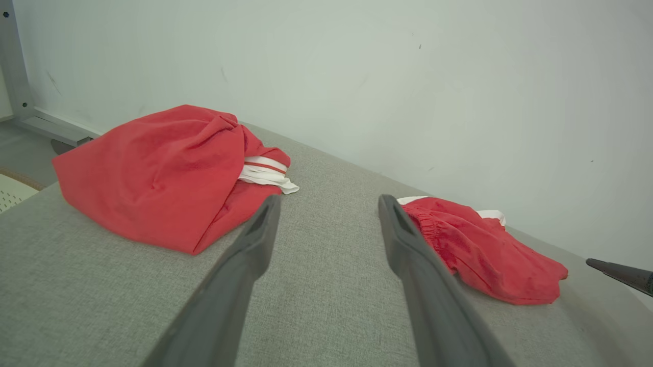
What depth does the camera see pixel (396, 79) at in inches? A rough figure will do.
Its depth is about 21in.

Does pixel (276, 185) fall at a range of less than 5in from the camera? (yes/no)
No.

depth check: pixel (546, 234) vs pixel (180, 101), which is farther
Pixel (546, 234), I'd say.

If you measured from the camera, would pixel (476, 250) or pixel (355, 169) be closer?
Pixel (476, 250) is the nearer one.

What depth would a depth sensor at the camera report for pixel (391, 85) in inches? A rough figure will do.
Depth: 22in.

